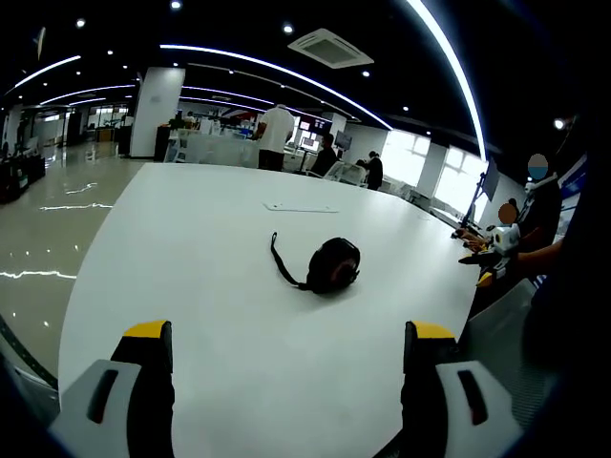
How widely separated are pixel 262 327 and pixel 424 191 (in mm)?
6608

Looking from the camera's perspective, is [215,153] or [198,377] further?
[215,153]

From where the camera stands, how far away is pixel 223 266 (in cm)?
31.0

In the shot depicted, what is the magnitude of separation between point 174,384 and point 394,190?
677.0 centimetres

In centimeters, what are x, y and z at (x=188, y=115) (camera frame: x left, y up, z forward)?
(343.4, 376.6, 497.2)

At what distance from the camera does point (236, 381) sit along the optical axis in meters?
0.153

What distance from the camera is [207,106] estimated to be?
5.258 m

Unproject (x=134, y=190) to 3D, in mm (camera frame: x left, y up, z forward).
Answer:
(500, 134, 464)

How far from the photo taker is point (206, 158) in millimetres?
992

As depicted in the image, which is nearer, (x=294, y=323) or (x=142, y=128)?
(x=294, y=323)

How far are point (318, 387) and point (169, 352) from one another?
0.161m

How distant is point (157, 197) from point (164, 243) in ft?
0.841

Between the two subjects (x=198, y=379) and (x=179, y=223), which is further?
(x=179, y=223)

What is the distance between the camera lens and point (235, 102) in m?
5.511

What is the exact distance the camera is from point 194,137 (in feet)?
3.020

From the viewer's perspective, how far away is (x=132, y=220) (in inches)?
13.06

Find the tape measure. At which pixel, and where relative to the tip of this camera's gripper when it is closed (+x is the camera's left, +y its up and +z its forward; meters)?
(331, 264), offset (-0.049, 0.012, 0.177)

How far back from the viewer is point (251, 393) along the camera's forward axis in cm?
14.5
